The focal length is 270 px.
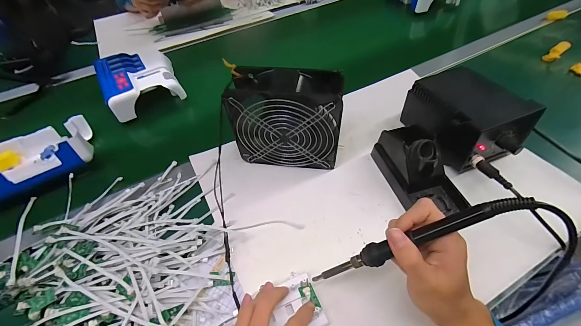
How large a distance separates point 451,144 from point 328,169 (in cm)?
18.4

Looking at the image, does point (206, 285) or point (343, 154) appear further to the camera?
point (343, 154)

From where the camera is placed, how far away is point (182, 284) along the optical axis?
0.33m

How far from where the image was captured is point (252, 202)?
40.7 cm

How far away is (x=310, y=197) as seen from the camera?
0.41 metres

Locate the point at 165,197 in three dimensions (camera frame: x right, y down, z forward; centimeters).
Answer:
(-18.2, 5.0, 39.5)

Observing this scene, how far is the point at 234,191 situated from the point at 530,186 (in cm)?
46.0

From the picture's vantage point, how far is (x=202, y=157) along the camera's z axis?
0.45 metres

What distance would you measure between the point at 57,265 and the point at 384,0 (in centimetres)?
95.6

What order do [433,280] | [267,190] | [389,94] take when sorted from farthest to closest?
[389,94]
[267,190]
[433,280]

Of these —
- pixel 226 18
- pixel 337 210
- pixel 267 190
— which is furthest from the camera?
pixel 226 18

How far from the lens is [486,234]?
1.340 feet

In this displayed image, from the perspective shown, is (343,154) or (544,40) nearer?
(343,154)

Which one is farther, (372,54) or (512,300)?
(372,54)

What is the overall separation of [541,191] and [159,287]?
1.831ft

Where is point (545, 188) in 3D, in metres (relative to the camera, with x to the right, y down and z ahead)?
(0.387, 0.038, 0.412)

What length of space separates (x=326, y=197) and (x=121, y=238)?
0.28m

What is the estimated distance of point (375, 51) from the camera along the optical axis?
0.86 meters

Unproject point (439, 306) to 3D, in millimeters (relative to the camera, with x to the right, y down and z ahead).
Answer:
(138, 133, 251)

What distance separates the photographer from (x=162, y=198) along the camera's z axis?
391 millimetres

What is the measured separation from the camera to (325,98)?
329 millimetres

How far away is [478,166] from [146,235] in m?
0.46

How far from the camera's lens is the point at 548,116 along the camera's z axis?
1.709 ft
